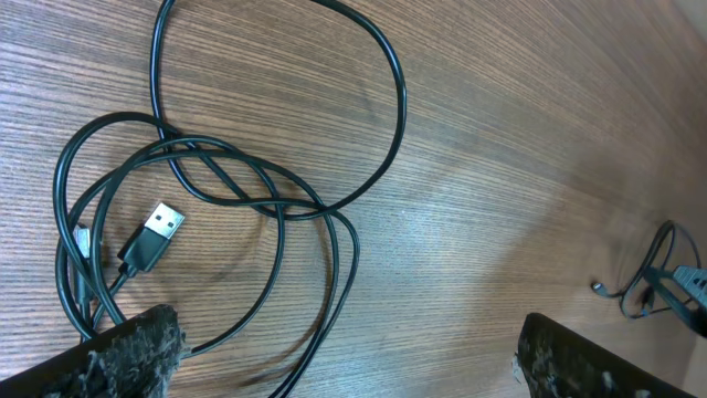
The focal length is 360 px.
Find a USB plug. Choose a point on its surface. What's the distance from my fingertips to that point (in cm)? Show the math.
Where the fingertips would meet: pixel (350, 327), depth ≈ 9.5 cm
USB plug: pixel (146, 247), depth ≈ 15.6 cm
Ahead = object depth − fingertip depth = 15.6 − 9.5 = 6.1 cm
Right of the fingertips ≈ -9.0 cm
Down from the fingertips ≈ -1.3 cm
Distance = √(ahead² + right² + down²) = √(6.1² + (-9.0)² + (-1.3)²) = 10.9 cm
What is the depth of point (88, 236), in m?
0.147
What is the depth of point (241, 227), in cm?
18.5
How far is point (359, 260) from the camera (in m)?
0.229
